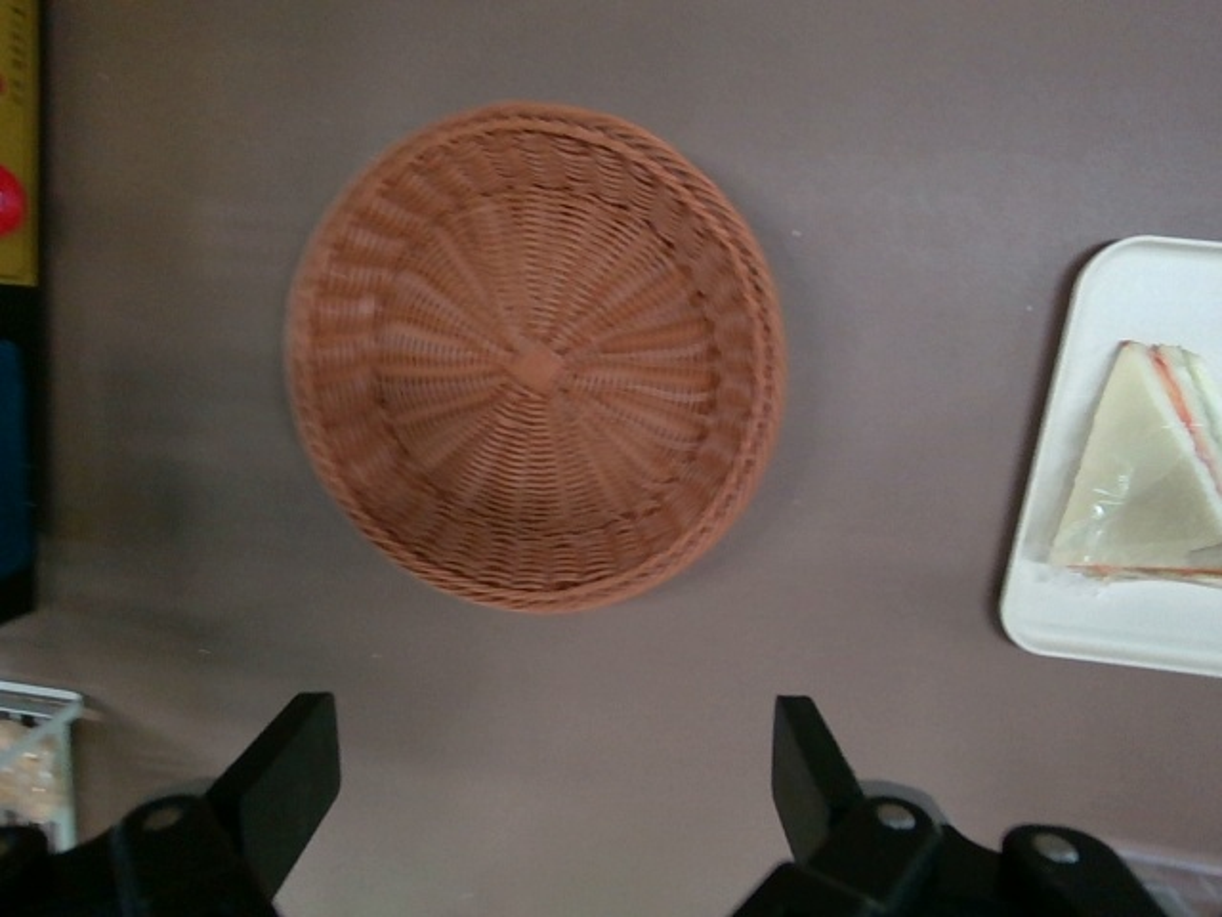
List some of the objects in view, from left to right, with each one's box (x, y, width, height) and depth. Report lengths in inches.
1. white rectangular tray: [0, 680, 84, 172]; 22.3 in
2. brown wicker basket: [288, 103, 497, 508]; 18.5 in
3. white rectangular tray: [1001, 237, 221, 439]; 17.2 in
4. wrapped sandwich: [1050, 342, 172, 243]; 18.1 in

